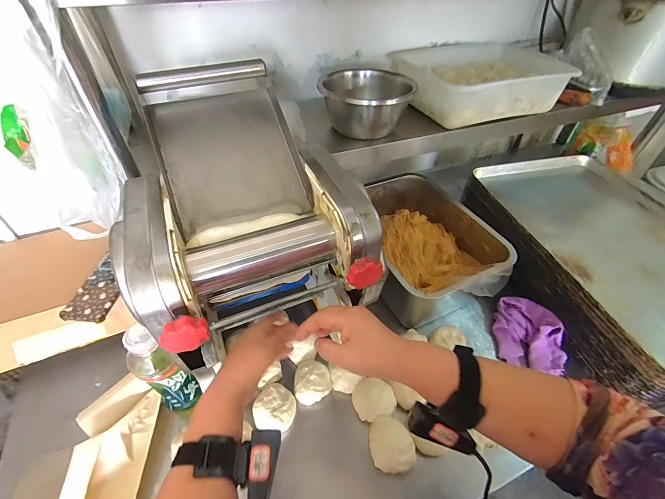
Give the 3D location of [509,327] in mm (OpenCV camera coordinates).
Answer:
(366, 161, 665)

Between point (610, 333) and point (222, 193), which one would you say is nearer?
point (222, 193)

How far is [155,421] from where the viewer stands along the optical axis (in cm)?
51.7

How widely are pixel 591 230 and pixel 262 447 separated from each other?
2.738ft

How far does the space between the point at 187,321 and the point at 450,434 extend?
0.304 m

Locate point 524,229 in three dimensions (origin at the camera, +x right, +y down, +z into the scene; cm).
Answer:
(42.6, -4.4, 71.3)

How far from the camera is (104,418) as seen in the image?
0.518 meters

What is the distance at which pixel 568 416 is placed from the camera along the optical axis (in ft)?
0.944

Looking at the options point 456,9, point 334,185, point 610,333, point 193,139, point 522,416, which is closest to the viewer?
point 522,416

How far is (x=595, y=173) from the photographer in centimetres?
91.7

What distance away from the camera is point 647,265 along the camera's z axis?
664mm

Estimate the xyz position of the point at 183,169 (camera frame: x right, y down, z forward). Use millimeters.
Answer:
(-210, -112, 448)

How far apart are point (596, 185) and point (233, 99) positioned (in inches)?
38.60

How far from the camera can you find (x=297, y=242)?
40.9 centimetres

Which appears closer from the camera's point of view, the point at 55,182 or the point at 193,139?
the point at 193,139

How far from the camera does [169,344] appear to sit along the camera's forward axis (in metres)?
0.319

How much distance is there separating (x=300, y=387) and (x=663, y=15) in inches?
42.60

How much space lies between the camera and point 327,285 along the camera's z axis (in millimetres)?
452

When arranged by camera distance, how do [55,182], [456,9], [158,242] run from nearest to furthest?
[158,242], [55,182], [456,9]

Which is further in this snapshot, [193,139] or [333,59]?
[333,59]

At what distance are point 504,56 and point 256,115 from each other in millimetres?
736

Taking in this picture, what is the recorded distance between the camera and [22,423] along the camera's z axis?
1.770 ft

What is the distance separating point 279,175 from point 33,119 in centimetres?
52.4
